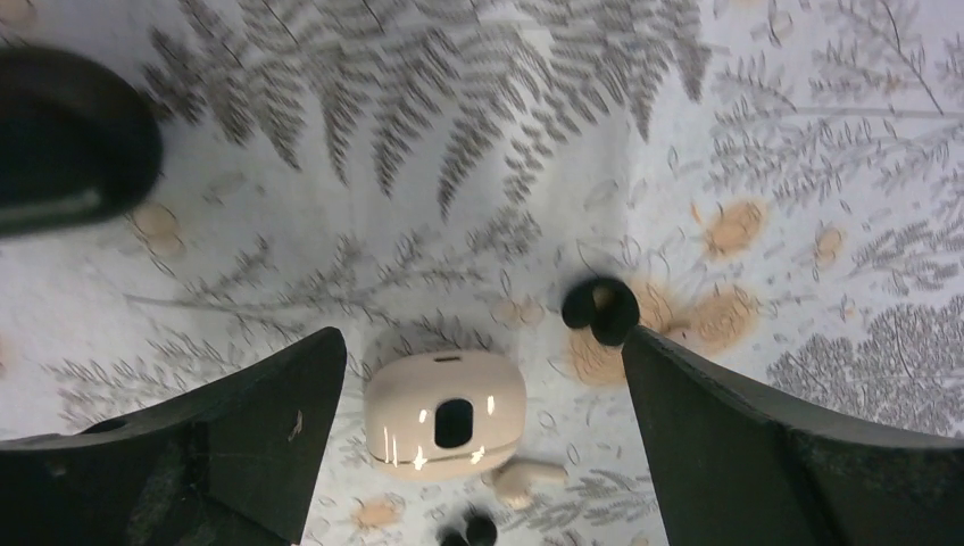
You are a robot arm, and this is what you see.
Input: Would the beige charging case at (x=443, y=397) go between two walls 30 mm apart? Format: JSON
Output: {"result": false}
Input: How far away does the beige charging case at (x=443, y=397) sit from the point where this was shot, in millimetres? Format: JSON
Output: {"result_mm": 149}
